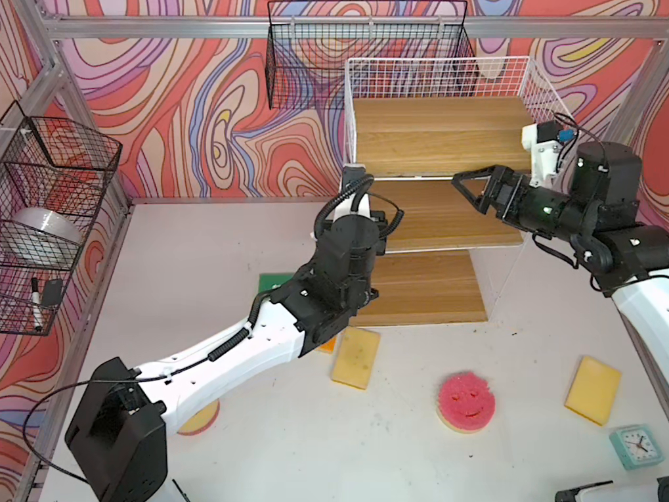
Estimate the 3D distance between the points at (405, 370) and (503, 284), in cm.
26.4
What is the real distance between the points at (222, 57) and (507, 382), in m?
0.861
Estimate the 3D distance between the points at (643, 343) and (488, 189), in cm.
25.0
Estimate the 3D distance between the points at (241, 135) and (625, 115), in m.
0.876
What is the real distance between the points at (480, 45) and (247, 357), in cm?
82.4
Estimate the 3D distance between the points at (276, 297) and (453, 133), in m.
0.389
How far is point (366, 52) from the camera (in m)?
1.001
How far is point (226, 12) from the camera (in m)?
0.927
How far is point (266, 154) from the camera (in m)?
1.180
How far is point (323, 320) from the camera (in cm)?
56.4
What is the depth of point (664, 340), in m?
0.470
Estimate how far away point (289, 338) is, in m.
0.538
